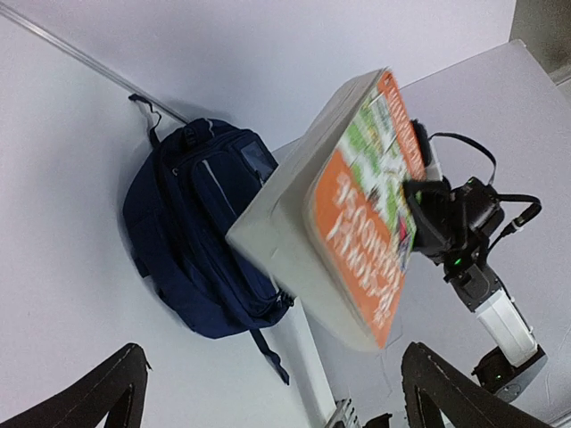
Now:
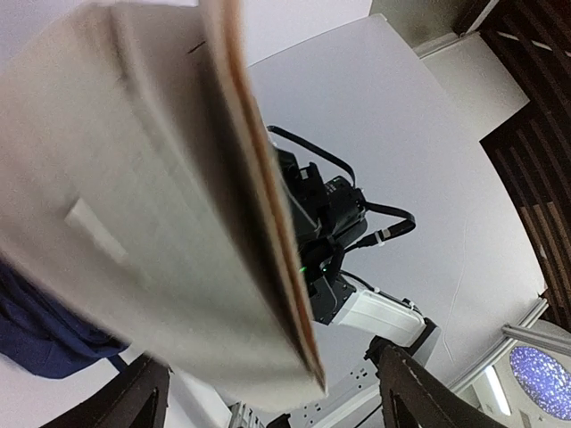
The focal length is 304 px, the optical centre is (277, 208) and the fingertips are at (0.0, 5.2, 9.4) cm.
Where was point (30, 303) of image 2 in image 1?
[213, 273]
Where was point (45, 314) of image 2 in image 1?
[222, 283]
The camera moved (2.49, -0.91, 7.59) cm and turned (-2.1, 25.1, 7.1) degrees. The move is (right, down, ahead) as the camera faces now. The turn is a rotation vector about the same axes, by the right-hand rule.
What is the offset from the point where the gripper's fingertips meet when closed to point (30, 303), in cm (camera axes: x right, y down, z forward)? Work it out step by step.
Match in image 1: (213, 273)
Lens distortion: too large to triangulate
Estimated depth ≈ 21.4 cm
Right of the camera ≈ -23.6 cm
Down from the camera ≈ 9.1 cm
From the fingertips = (right, down, depth) − fingertips = (-23.6, 9.1, 21.4) − (0.0, 5.2, 9.4) = (-23.6, 3.9, 12.0) cm
Would the fingertips close on that exact spot? no
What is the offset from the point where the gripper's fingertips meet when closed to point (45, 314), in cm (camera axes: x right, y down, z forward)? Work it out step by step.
Match in image 1: (222, 283)
Lens distortion: too large to triangulate
Estimated depth ≈ 22.5 cm
Right of the camera ≈ -22.7 cm
Down from the camera ≈ 10.4 cm
From the fingertips = (right, down, depth) − fingertips = (-22.7, 10.4, 22.5) − (0.0, 5.2, 9.4) = (-22.7, 5.2, 13.1) cm
Would the fingertips close on that exact spot? no
